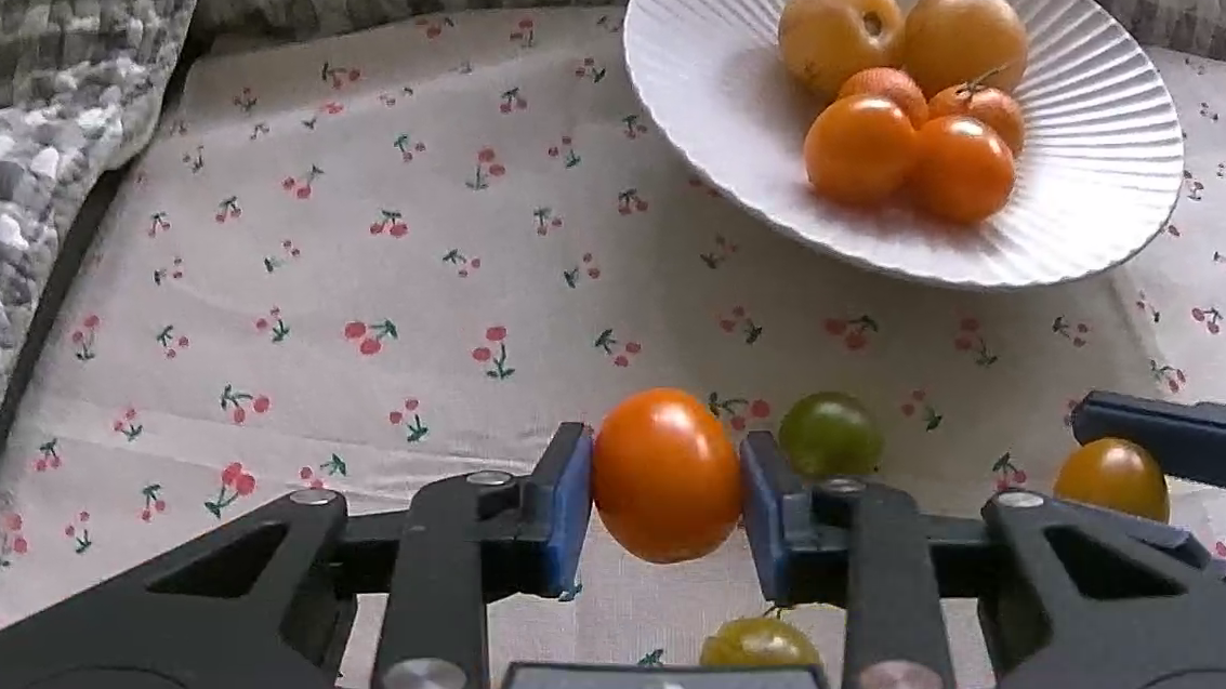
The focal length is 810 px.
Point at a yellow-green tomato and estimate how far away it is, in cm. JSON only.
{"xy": [756, 640], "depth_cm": 16.9}
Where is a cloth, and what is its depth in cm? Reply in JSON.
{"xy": [384, 255], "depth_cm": 26.2}
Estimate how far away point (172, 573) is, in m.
0.071
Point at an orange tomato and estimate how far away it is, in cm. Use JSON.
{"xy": [667, 475], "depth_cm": 13.6}
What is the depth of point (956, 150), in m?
0.239
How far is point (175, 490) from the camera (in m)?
0.204
